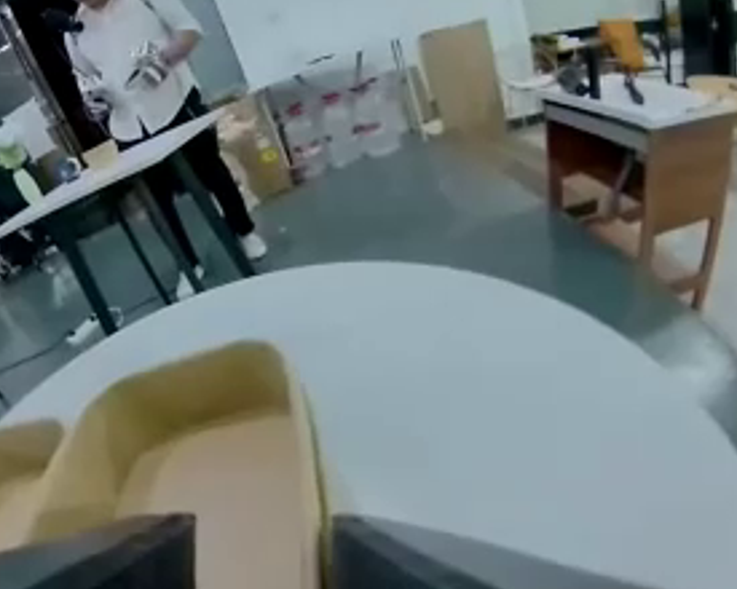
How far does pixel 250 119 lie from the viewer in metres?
2.655

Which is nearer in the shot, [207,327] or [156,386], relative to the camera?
[156,386]

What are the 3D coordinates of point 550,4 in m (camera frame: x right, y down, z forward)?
(1.700, -2.493, 3.140)

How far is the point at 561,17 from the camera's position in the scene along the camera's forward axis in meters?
3.215

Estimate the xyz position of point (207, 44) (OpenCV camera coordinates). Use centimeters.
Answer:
(-121.3, -210.0, 285.2)

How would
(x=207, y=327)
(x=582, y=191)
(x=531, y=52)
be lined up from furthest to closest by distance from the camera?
(x=531, y=52)
(x=582, y=191)
(x=207, y=327)

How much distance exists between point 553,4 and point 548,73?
2.087ft

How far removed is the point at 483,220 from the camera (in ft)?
5.802

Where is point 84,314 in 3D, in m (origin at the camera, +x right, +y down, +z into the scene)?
(-1.609, 0.104, 1.929)

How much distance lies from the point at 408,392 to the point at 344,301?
0.340ft

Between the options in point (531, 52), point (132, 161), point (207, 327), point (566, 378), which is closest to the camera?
point (566, 378)

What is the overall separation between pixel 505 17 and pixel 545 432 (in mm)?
3943

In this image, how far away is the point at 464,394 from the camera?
0.215 m

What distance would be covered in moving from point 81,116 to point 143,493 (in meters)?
4.072

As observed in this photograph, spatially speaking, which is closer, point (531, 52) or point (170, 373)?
point (170, 373)

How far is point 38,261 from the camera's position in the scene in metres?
3.098

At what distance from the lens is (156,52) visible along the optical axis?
4.199ft

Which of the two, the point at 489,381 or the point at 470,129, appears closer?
the point at 489,381

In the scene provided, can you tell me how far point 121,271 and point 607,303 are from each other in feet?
8.504

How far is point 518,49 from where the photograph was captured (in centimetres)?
327.1

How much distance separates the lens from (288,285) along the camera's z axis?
0.339 metres

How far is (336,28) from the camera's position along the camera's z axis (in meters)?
2.849

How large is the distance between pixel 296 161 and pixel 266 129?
0.316 m
